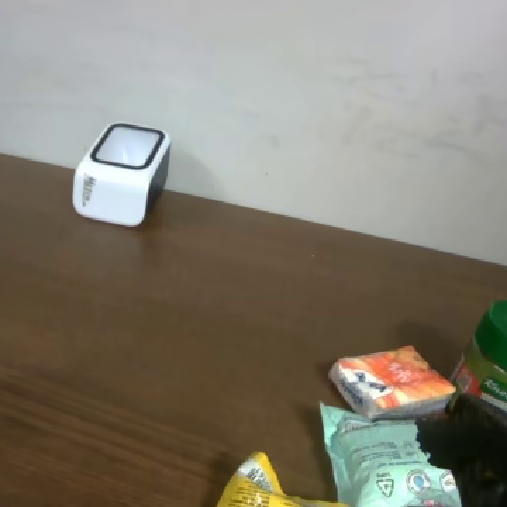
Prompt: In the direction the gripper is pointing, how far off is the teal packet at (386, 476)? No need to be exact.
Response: Only counting the approach direction, the teal packet at (386, 476) is forward of the fingertip plane by 10cm.

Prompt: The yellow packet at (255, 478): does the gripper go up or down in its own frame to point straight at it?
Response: In the gripper frame, pointing straight at the yellow packet at (255, 478) requires the gripper to move down.

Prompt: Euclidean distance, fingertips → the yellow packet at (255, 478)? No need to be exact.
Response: The yellow packet at (255, 478) lies roughly 17cm from the fingertips.

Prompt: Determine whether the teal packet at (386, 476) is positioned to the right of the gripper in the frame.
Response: Yes

